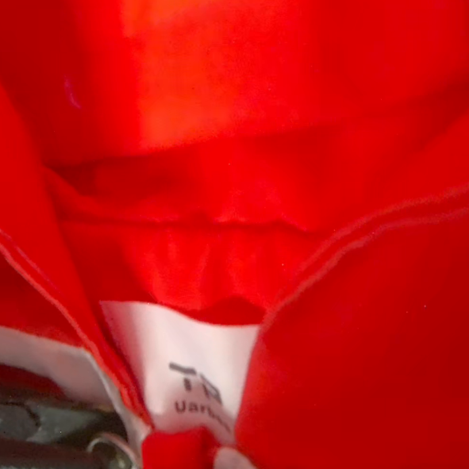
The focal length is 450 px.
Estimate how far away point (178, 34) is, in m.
0.07
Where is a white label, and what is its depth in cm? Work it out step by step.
Pixel: (186, 357)
Edge pixels: (156, 428), (180, 313)
Apparent span = √((180 - 156)² + (428 - 313)²) = 117 px
Real span ≈ 2.7 cm
Depth = focal length × real span / apparent span = 450 × 2.7 / 117 = 10.4 cm
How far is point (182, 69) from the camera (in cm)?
7.5
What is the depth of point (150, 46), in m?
0.08
